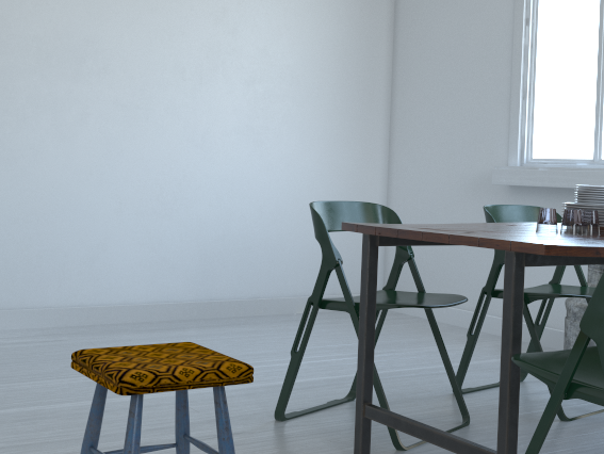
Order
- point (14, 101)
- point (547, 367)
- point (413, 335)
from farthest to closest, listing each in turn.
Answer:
point (413, 335)
point (14, 101)
point (547, 367)

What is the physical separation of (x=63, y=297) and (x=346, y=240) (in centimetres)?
240

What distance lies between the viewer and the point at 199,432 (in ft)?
13.3

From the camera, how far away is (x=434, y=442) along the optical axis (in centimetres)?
332

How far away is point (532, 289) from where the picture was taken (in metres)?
4.92

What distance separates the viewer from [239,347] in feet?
19.7

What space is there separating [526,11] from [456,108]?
37.7 inches

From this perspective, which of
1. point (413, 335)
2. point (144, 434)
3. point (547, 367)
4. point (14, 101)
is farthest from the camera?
point (413, 335)

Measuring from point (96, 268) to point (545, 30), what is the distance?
3573 mm

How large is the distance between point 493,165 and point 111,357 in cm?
467

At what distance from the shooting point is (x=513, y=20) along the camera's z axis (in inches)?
265

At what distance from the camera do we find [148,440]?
3.91m

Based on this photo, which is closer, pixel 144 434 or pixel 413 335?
pixel 144 434

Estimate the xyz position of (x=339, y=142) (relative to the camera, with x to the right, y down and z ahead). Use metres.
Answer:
(0.31, -0.69, 7.70)

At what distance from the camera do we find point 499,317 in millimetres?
6878

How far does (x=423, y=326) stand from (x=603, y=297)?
4.71 m

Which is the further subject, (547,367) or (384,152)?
(384,152)

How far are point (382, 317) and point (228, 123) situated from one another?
9.71 feet

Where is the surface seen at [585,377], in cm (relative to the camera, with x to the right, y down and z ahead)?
(80, 42, 267)

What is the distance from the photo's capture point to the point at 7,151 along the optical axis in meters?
6.27

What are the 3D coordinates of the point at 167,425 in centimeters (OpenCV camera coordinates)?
(-58, 86, 414)

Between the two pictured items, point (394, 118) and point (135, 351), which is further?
point (394, 118)

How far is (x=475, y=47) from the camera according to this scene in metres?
7.08
